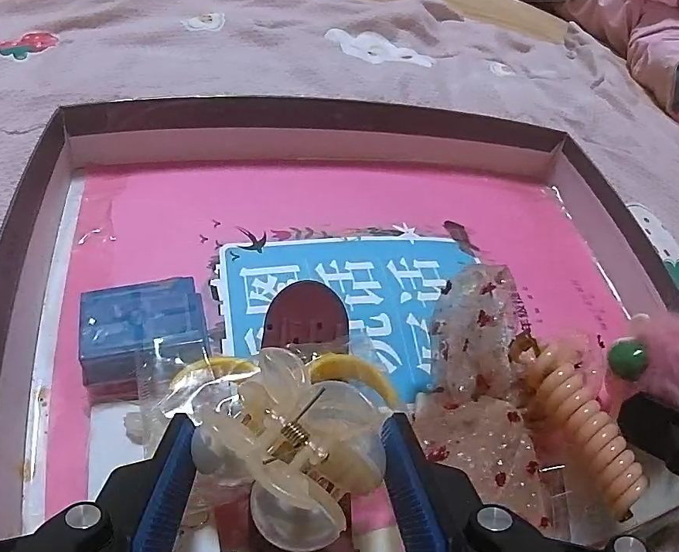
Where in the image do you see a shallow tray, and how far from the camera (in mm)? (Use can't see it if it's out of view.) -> (9, 253), 144 millimeters
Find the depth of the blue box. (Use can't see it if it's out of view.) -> 141 millimeters
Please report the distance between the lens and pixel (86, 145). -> 209 millimeters
